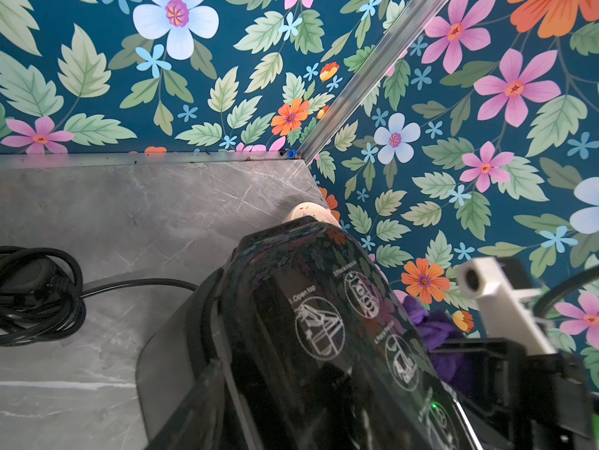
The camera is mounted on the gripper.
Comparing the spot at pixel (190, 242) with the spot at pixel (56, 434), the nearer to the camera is the spot at pixel (56, 434).
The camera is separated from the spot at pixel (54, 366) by 21.3 cm.
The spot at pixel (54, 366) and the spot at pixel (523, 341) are 37.5 cm apart.
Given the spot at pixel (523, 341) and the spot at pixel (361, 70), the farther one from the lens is the spot at pixel (361, 70).
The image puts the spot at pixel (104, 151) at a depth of 34.4 cm.
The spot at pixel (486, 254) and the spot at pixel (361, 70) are 38.0 cm apart.
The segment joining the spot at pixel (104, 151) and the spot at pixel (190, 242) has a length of 17.3 cm.
